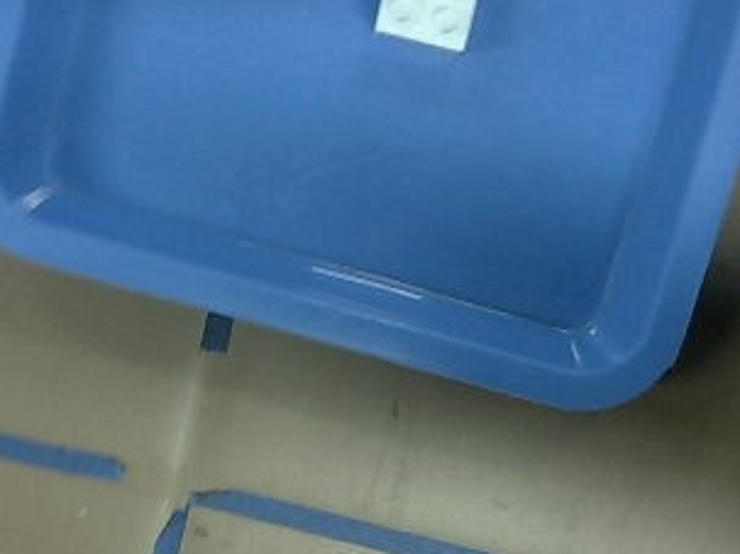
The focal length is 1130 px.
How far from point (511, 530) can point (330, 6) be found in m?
0.216

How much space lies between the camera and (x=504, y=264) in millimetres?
433

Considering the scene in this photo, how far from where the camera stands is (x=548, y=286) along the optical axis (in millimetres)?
434

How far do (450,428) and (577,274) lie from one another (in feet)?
0.255

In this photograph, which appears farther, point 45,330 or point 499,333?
point 45,330

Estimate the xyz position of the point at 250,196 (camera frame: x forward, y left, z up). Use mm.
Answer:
(430, 46, 31)

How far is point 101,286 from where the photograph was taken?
438mm

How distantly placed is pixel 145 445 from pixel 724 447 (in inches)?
8.91

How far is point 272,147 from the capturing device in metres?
0.429

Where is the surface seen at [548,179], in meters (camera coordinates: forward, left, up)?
(0.429, -0.068, 0.037)

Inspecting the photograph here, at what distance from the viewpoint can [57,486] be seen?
44.8 cm

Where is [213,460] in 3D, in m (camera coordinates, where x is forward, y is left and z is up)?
(0.446, 0.062, -0.072)

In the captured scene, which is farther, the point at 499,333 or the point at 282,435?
the point at 282,435

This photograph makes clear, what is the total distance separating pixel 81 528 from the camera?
0.450 meters

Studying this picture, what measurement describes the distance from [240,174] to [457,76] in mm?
90

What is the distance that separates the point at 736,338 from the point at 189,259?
8.29 inches

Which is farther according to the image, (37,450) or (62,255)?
(37,450)

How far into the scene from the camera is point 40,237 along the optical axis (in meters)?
0.398

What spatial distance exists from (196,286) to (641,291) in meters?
0.165

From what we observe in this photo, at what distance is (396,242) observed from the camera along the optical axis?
432 millimetres

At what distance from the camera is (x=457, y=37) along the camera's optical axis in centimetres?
41.4
